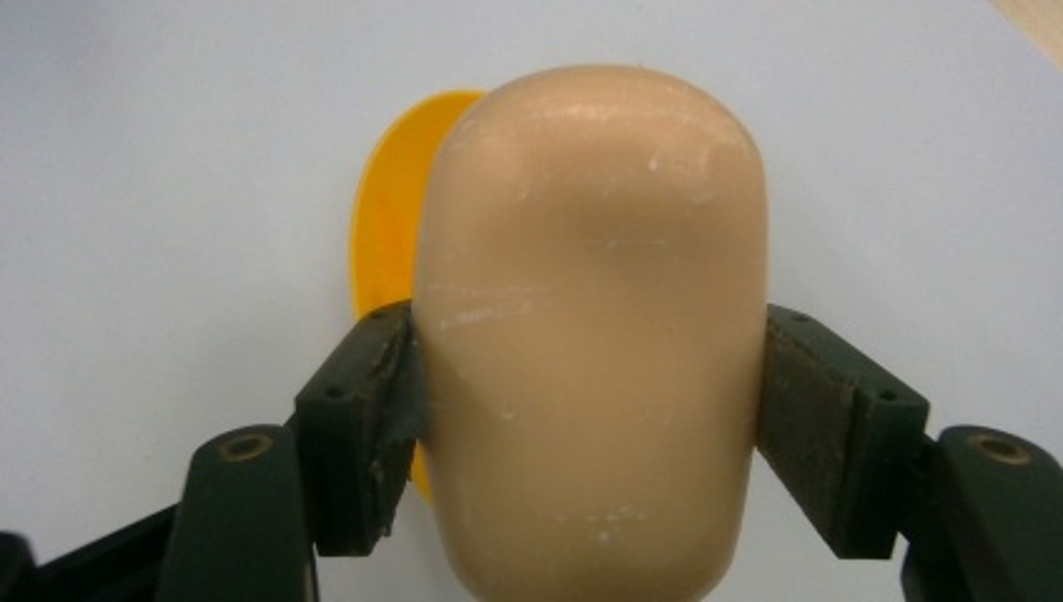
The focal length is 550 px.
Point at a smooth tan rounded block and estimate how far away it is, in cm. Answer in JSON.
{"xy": [587, 279], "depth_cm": 7.5}
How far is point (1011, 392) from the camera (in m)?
0.189
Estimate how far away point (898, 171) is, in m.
0.211
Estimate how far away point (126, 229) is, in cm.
18.5
